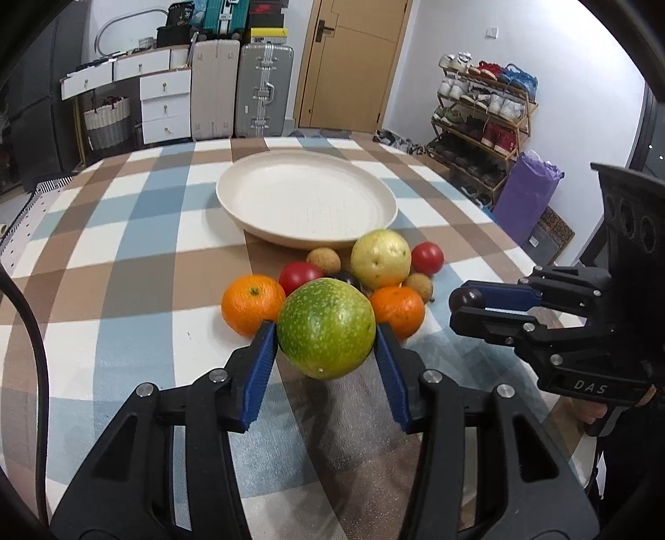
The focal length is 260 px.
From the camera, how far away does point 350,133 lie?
2.24 meters

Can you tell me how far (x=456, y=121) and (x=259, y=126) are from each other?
132.6cm

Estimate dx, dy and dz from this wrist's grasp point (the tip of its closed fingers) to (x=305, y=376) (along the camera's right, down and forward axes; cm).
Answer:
(-1.2, 3.7, 1.5)

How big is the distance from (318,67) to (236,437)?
7.867ft

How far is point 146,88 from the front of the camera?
39.65 inches

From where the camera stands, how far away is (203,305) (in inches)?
6.61

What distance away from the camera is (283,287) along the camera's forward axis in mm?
173

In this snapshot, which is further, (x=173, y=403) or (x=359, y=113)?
(x=359, y=113)

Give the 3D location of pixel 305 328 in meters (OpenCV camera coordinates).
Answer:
(-0.008, 0.028, 0.103)

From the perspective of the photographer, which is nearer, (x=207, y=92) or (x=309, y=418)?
(x=309, y=418)

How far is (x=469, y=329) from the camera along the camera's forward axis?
132 mm

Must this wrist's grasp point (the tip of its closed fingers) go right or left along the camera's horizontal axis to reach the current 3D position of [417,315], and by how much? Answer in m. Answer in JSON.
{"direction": "right", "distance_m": 0.060}

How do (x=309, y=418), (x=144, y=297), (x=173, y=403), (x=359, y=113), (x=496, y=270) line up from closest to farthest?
(x=173, y=403)
(x=309, y=418)
(x=144, y=297)
(x=496, y=270)
(x=359, y=113)

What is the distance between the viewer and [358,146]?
0.49m

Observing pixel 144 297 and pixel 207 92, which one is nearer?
pixel 144 297

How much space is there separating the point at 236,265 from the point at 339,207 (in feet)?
0.46

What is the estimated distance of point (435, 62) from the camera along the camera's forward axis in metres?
1.54

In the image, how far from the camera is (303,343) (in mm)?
102

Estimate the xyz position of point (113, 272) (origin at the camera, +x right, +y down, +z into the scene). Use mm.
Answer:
(-185, 11, 167)

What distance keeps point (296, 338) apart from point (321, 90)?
2374 millimetres

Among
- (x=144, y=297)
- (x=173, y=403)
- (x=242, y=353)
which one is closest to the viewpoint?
(x=173, y=403)

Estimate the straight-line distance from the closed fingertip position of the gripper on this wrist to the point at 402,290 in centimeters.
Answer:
6.6

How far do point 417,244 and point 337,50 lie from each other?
2275mm

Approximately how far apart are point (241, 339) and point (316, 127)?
2.40 m

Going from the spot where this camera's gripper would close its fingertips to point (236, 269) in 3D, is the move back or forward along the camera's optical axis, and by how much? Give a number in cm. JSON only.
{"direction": "forward", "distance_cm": 6.8}

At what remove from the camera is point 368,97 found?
6.876 feet

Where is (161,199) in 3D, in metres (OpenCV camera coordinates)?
(-0.194, -0.072, 0.253)
